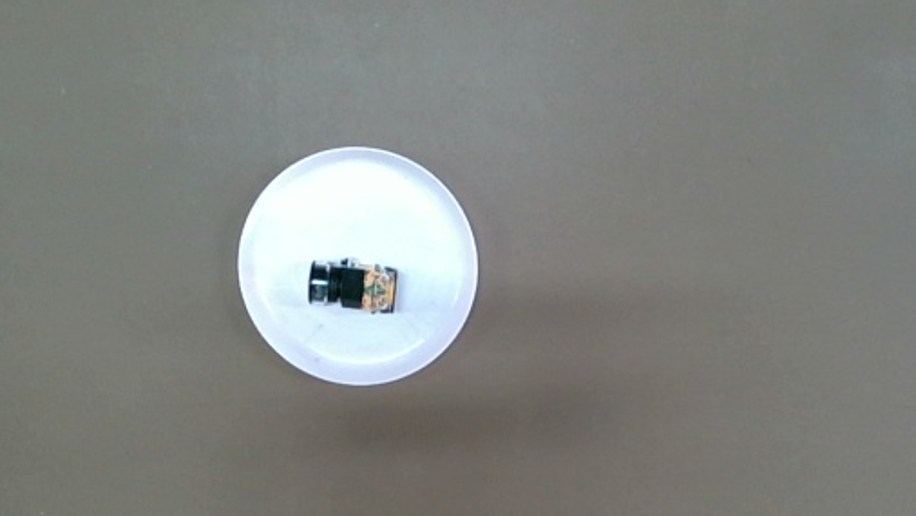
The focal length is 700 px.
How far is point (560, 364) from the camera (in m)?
0.585
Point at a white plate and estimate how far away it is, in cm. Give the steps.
Position in the image: (362, 203)
Edge pixels: (239, 266), (477, 266)
Span in pixels = 477 − 239 = 238 px
Physical span ≈ 18.6 cm
Depth = focal length × physical span ÷ span in pixels = 700 × 18.6 ÷ 238 = 54.7 cm
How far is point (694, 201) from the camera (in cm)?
56.0
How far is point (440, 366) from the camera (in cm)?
58.2
